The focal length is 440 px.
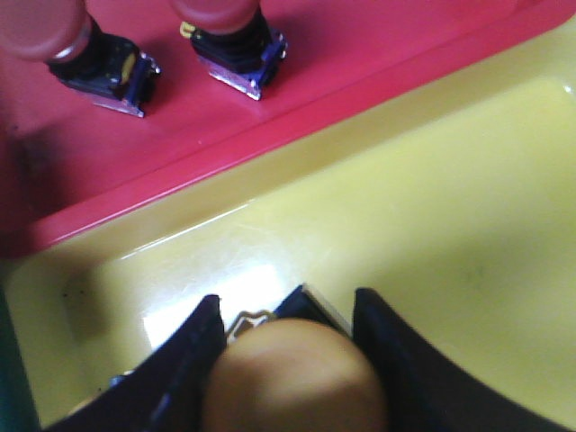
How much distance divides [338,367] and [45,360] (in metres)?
0.17

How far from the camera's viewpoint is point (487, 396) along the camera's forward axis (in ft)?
0.22

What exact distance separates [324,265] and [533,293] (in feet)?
0.33

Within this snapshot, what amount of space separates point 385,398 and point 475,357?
0.15 metres

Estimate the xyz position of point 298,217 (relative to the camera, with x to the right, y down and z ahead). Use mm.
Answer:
(7, 6, 233)

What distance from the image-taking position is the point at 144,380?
0.248ft

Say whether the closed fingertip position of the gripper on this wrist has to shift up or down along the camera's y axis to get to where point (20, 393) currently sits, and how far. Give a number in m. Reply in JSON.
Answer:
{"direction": "down", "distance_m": 0.041}

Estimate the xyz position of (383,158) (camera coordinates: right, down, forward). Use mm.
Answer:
(52, -24, 232)

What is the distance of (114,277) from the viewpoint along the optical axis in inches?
9.44

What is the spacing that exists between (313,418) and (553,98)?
21.6cm

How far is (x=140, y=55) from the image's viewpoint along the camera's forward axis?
0.23m

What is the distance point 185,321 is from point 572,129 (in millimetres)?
217

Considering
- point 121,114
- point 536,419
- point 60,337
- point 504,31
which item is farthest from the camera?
point 121,114

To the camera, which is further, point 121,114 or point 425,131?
point 121,114

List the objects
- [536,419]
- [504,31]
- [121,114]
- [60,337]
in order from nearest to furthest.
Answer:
[536,419], [504,31], [60,337], [121,114]

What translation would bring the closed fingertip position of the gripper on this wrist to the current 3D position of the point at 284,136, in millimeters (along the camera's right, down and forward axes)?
(-3, -65, 92)

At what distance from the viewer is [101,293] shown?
239 mm

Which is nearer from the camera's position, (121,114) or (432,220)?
(432,220)

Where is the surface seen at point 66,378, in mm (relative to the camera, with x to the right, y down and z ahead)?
(-103, 81, 211)

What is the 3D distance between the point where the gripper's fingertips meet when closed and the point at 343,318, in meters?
0.11

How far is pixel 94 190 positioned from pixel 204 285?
8.2 cm

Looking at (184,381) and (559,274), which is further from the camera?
(559,274)

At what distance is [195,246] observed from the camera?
0.24 m

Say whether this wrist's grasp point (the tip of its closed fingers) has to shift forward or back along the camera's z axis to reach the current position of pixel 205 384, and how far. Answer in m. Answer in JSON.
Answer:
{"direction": "back", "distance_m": 0.028}

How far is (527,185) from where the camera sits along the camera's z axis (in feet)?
0.72

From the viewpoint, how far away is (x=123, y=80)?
21.4 centimetres

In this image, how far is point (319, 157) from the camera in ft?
0.74
